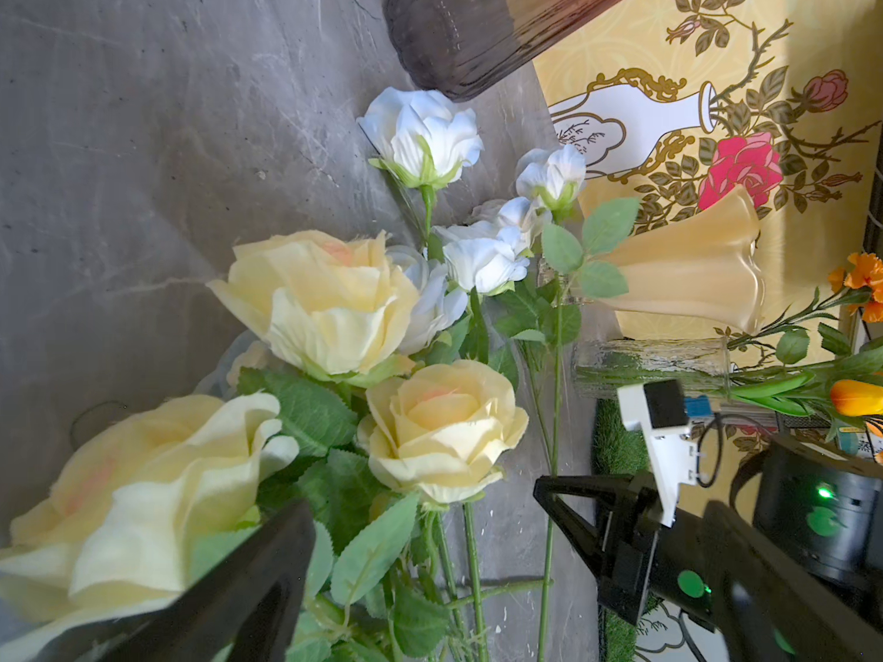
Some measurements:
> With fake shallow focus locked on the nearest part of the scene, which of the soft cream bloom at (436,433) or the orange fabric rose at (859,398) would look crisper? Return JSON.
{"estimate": "the soft cream bloom"}
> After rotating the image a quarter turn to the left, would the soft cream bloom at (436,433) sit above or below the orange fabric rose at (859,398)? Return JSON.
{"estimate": "below"}
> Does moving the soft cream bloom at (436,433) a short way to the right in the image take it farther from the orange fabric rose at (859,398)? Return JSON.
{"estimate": "no"}
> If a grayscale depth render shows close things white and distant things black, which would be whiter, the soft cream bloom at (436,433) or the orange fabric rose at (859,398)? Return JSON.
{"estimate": "the soft cream bloom"}
